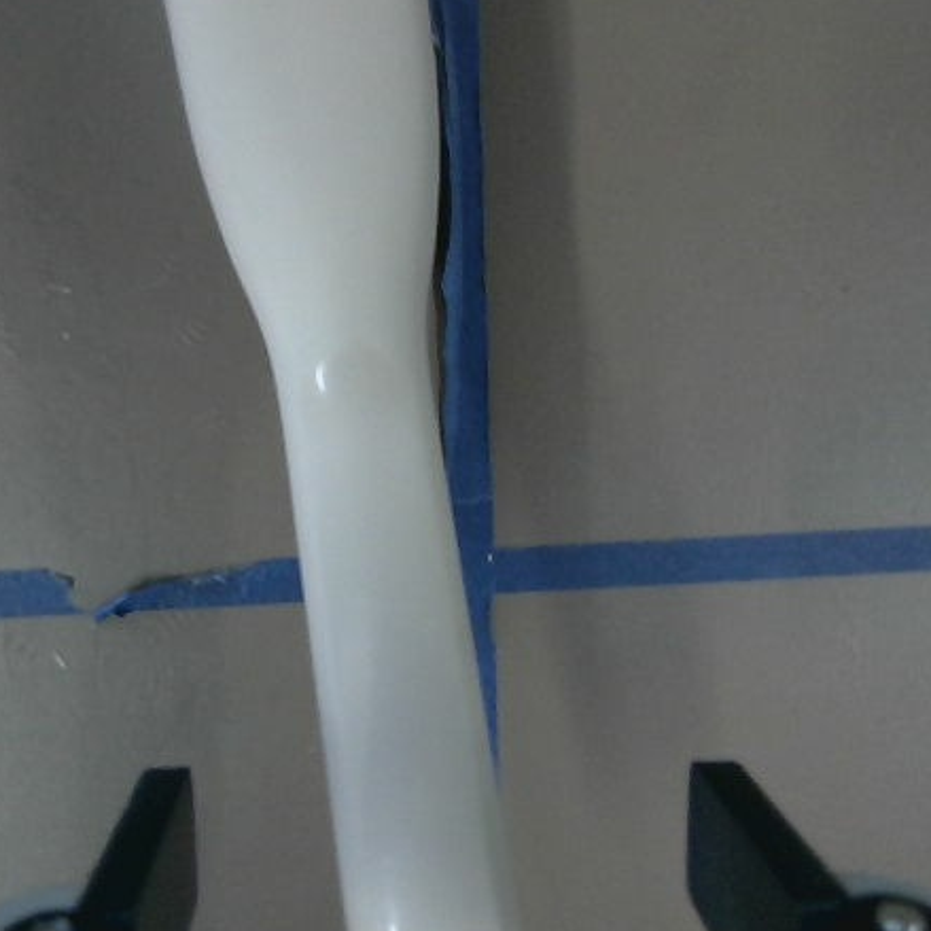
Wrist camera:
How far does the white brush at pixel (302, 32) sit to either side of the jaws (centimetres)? 2.1 cm to the left, more or less.
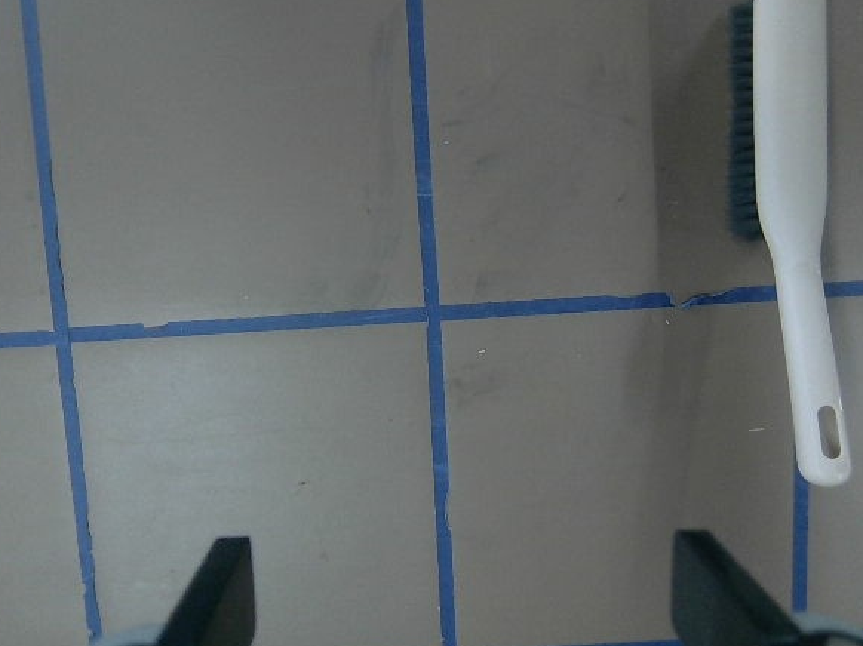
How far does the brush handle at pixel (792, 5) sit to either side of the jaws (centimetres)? 19.7 cm to the right, more or less.
